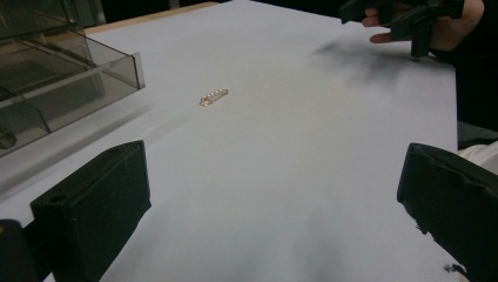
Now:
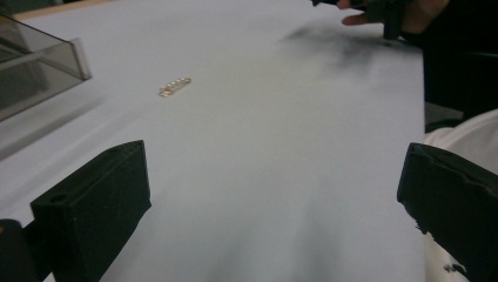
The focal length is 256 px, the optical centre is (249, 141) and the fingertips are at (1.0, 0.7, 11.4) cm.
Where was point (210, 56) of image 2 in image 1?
[246, 69]
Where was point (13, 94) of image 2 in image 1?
[74, 102]
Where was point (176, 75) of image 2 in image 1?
[215, 86]
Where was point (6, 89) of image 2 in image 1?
[70, 98]
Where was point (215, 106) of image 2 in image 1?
[250, 115]
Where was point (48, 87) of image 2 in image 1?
[104, 95]
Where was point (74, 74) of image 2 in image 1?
[132, 84]
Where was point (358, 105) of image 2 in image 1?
[386, 117]
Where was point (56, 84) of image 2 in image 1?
[113, 92]
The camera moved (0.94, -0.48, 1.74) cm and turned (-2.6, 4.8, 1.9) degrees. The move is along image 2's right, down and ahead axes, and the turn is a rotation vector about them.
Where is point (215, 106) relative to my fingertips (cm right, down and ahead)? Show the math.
Same point in image 1: (250, 115)
Lens distortion: small
With the camera's turn undone = (250, 115) rotated by (2.6, -4.8, -1.9) degrees = (227, 103)
Shift in x = 227 - 215 = 12 px
Pixels from centre = 227 - 249 = -22 px
Depth = (focal length * move right - pixels from centre * move ahead) / shift = (256 * 0.94 - (-22) * 1.74) / 12 = (240.64 - (-38.28)) / 12 = 278.92 / 12 = 23.2 cm
Right of the camera = (x - centre x) * depth / focal length = (215 - 249) * 23.2 / 256 = -3.1 cm
Down from the camera = (y - centre y) * depth / focal length = (106 - 141) * 23.2 / 256 = -3.2 cm
From the fingertips = (right, down, depth) - fingertips = (-3.1, -3.2, 23.2) - (1.0, 0.7, 11.4) = (-4.1, -3.9, 11.8) cm
Between the fingers? no
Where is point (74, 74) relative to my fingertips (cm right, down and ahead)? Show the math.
Same point in image 1: (132, 84)
Lens distortion: small
With the camera's turn undone = (132, 84) rotated by (2.6, -4.8, -1.9) degrees = (101, 73)
Shift in x = 101 - 74 = 27 px
Pixels from centre = 101 - 249 = -148 px
Depth = (focal length * move right - pixels from centre * move ahead) / shift = (256 * 0.94 - (-148) * 1.74) / 27 = (240.64 - (-257.52)) / 27 = 498.16 / 27 = 18.5 cm
Right of the camera: about -12.8 cm
Down from the camera: about -4.9 cm
From the fingertips = (right, down, depth) - fingertips = (-12.8, -4.9, 18.5) - (1.0, 0.7, 11.4) = (-13.8, -5.6, 7.1) cm
Between the fingers? no
